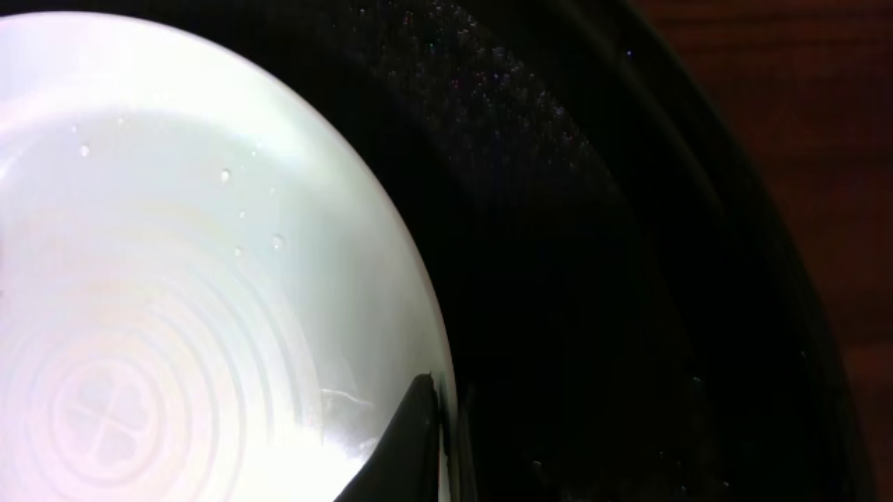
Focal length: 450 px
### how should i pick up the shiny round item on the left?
grip it gently by the rim and keep it level, since it's wet and could slip.

### The embossed clover located at (105, 410), relative to the gripper: left side or right side?
left

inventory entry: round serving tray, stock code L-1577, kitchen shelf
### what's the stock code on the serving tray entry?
the stock code is L-1577.

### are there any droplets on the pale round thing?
yes, a few small ones

### What forward advance puts the fingertips level with the embossed clover located at (105, 410)?
1.6 cm

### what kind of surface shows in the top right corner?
dark reddish-brown wood

